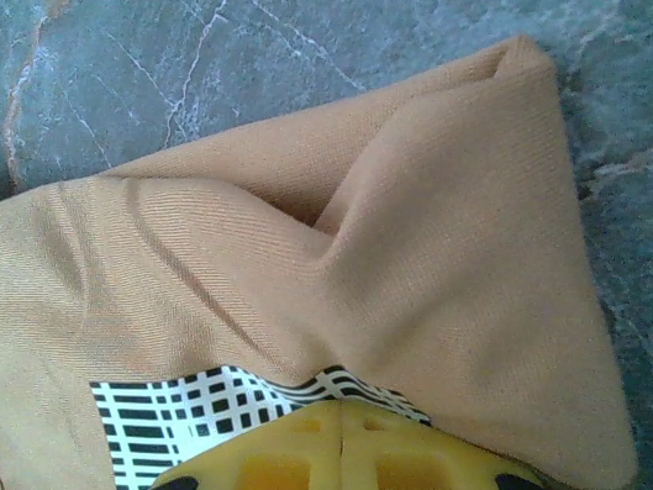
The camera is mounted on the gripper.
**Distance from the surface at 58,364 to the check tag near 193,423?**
About 1.7 inches

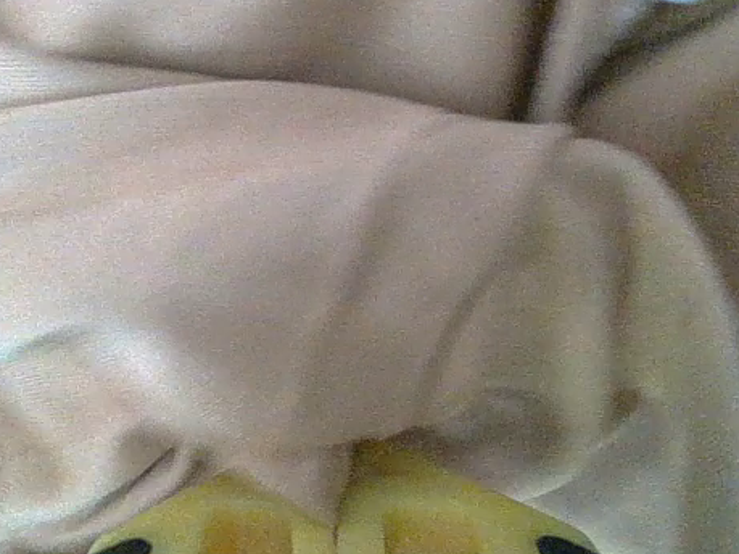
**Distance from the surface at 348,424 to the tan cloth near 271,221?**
About 1.2 inches

